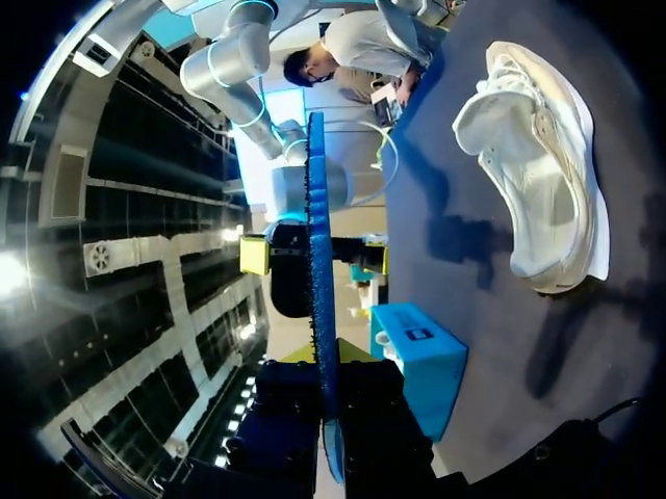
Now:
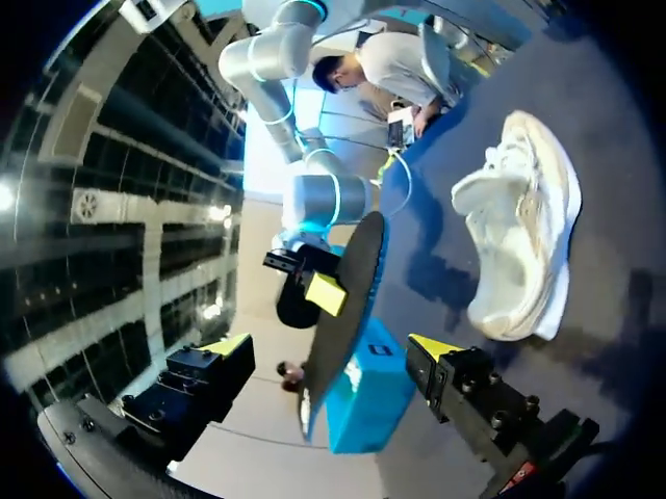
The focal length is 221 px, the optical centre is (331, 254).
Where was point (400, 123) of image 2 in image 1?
[384, 101]
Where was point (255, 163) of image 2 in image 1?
[251, 176]
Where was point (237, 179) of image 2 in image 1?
[241, 196]
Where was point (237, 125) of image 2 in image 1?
[228, 145]
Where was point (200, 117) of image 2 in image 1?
[190, 147]
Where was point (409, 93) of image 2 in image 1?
[383, 66]
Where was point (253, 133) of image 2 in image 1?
[240, 146]
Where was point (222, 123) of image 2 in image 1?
[212, 147]
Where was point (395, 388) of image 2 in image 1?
[445, 371]
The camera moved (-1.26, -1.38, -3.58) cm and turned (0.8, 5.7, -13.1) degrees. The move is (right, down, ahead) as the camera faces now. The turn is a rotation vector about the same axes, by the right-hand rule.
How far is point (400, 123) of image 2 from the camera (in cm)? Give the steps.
Match in image 1: (384, 101)
Lens distortion: too large to triangulate
Depth: about 126.5 cm
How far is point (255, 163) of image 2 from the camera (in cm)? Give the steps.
Match in image 1: (251, 176)
Lens distortion: too large to triangulate
Depth: about 185.1 cm
